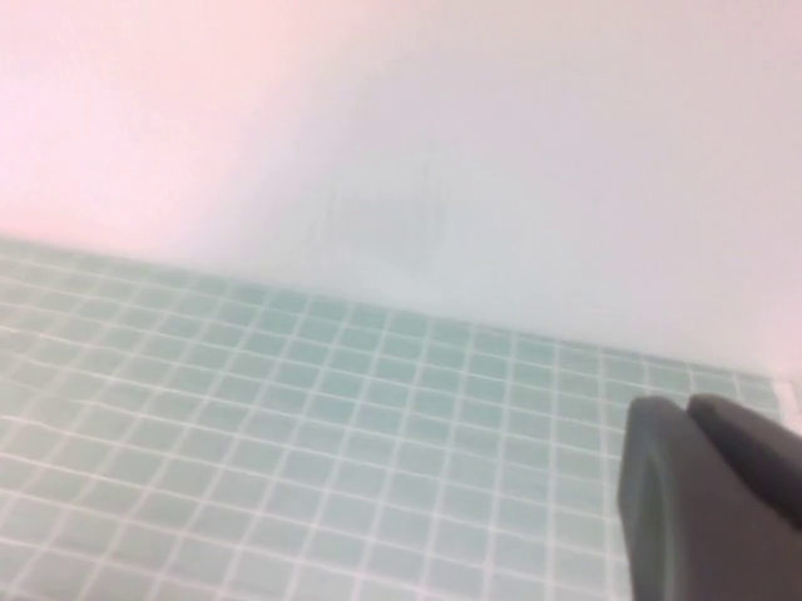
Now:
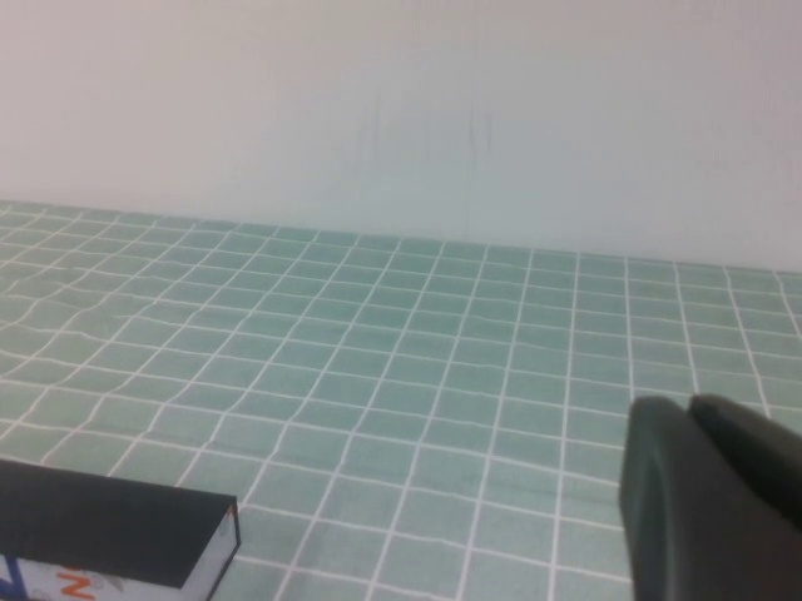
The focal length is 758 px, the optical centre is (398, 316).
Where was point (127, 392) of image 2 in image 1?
[84, 484]
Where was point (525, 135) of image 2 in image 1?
[479, 223]
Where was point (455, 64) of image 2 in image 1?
[417, 153]
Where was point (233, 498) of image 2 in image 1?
out of view
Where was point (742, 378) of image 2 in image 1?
hidden
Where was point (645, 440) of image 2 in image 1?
on the gripper
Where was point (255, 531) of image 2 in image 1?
out of view
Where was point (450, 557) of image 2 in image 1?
out of view
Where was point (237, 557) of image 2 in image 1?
out of view
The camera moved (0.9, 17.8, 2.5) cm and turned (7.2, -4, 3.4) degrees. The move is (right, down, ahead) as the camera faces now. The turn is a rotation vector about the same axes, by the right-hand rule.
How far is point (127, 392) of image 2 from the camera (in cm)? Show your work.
Same point in image 1: (84, 484)
Lens distortion: small
Without the rotation = (84, 484) rotated by (-7.2, 4, -3.4) degrees = (147, 599)
Disparity in y = 599 − 392 = 207 px
Pixels from centre = 599 − 316 = 283 px
Depth = (focal length × move down − pixels from centre × move ahead) / disparity = (758 × 17.8 − 283 × 2.5) / 207 = (13492.4 − 707.5) / 207 = 12784.9 / 207 = 61.8 cm
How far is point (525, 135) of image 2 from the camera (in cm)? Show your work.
Same point in image 1: (479, 223)
Lens distortion: small
Without the rotation = (479, 223) rotated by (-7.2, 4, -3.4) degrees = (529, 312)
Disparity in y = 312 − 135 = 177 px
Pixels from centre = 312 − 316 = -4 px
Depth = (focal length × move down − pixels from centre × move ahead) / disparity = (758 × 17.8 − (-4) × 2.5) / 177 = (13492.4 − (-10)) / 177 = 13502.4 / 177 = 76.3 cm
